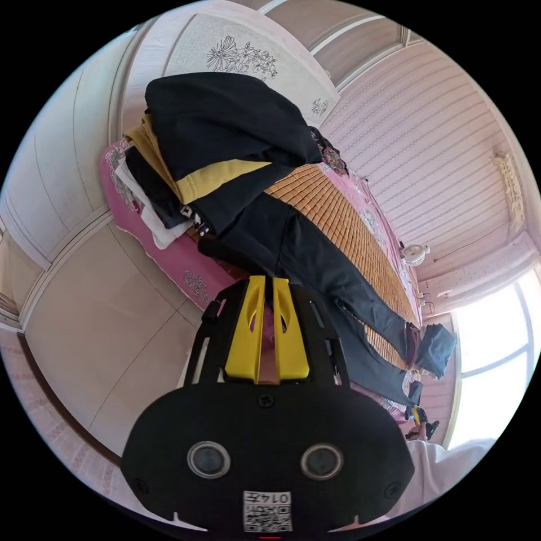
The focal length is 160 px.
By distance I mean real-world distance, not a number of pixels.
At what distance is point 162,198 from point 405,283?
149.6 centimetres

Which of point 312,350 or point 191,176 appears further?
point 191,176

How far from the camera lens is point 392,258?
3.083ft

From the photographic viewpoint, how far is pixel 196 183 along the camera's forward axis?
6.58 inches

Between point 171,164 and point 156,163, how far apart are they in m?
0.08

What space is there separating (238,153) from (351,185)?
1.20 m

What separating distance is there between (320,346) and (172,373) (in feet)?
2.32

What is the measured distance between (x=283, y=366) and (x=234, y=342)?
2.6 cm

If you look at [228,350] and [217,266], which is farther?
[217,266]

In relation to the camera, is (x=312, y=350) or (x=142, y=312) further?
(x=142, y=312)

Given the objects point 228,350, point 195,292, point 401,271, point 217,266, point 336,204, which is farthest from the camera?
point 401,271

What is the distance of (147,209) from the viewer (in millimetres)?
205

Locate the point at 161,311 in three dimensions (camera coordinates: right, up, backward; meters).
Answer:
(-0.462, -0.152, -0.559)

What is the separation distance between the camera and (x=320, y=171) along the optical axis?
28.01 inches

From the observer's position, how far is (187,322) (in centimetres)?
60.8

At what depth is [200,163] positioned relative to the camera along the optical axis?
5.17 inches

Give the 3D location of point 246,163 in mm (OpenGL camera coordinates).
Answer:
(-38, 168, -201)

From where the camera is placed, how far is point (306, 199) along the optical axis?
0.50 metres

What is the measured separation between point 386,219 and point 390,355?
58.21 inches

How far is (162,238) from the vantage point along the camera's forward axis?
0.22 metres

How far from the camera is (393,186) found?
1283 mm

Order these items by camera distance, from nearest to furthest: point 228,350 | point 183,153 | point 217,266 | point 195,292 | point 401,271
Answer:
point 228,350 → point 183,153 → point 217,266 → point 195,292 → point 401,271

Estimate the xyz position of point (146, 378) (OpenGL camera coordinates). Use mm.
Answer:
(-498, -409, -429)
